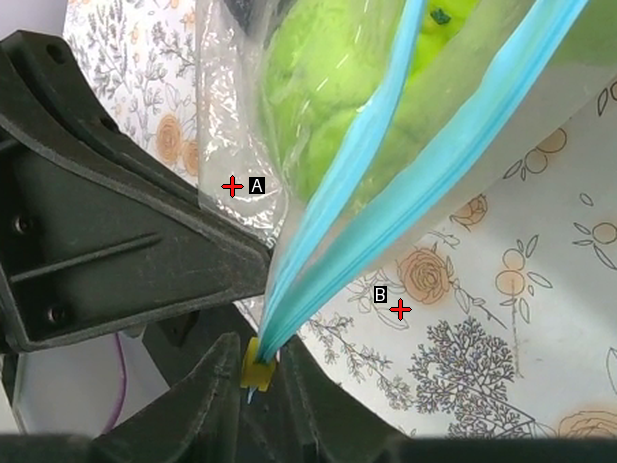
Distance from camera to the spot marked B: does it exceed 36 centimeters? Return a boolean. False
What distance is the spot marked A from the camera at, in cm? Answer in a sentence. The spot marked A has a depth from the camera of 16.0 centimeters.
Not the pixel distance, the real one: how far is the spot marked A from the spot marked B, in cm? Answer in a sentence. The vector from the spot marked A to the spot marked B has a length of 14.7 centimeters.
